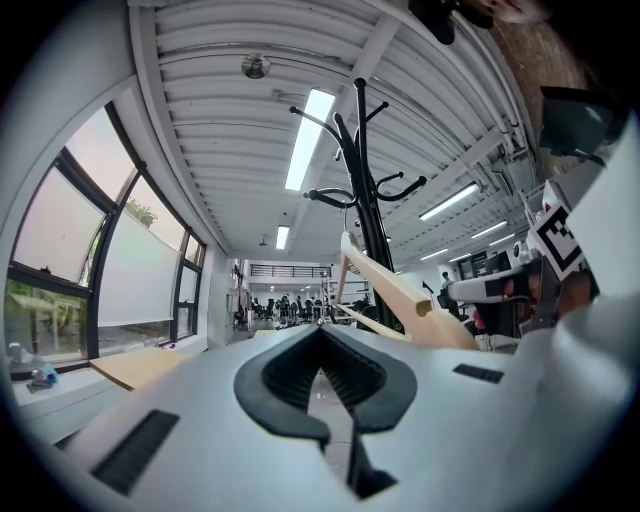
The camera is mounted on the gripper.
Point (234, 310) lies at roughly 140.9 in from the camera.
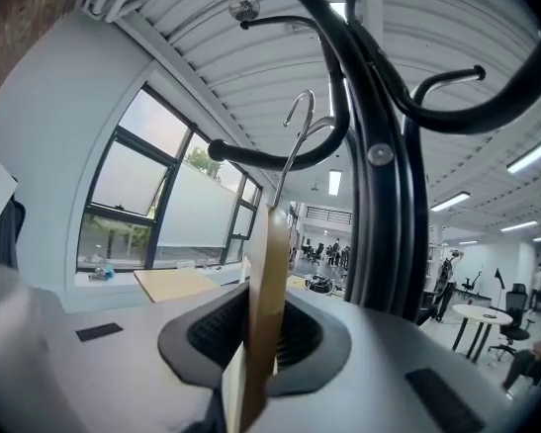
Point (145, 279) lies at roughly 34.7 in from the camera.
